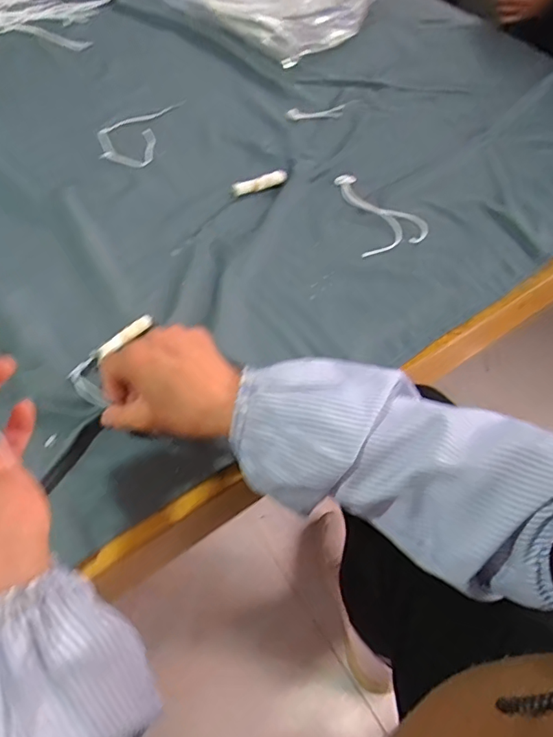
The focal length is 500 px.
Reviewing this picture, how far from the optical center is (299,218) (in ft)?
2.02

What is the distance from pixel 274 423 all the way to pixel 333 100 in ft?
2.21

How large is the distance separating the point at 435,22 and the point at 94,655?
1.13m

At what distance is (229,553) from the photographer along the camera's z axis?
0.87 meters

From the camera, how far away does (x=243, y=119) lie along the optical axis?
2.412 feet

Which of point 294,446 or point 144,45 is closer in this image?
point 294,446

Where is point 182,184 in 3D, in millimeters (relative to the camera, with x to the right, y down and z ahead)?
(-121, -237, 651)

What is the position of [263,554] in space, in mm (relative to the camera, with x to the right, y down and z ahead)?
(-22, 320, 870)

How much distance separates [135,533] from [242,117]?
1.973 feet

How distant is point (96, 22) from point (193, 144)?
1.207 feet

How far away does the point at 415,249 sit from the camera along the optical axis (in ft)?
1.98

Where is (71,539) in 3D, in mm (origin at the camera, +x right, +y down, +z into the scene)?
(-159, 133, 390)

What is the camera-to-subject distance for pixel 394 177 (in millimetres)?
673

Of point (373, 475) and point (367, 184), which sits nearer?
point (373, 475)

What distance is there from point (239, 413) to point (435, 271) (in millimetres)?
344

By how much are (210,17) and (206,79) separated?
0.621 ft

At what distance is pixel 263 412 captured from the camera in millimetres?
352

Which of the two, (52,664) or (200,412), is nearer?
(52,664)

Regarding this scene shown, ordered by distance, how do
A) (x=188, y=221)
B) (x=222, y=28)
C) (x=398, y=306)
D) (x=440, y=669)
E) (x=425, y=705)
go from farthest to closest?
(x=222, y=28) > (x=188, y=221) > (x=398, y=306) > (x=440, y=669) > (x=425, y=705)

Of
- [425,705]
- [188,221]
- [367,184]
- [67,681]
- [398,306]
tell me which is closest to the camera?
[67,681]

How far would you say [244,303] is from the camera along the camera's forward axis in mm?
526

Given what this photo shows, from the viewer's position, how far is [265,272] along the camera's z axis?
550 millimetres

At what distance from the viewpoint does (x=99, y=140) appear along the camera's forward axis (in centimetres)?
66.8
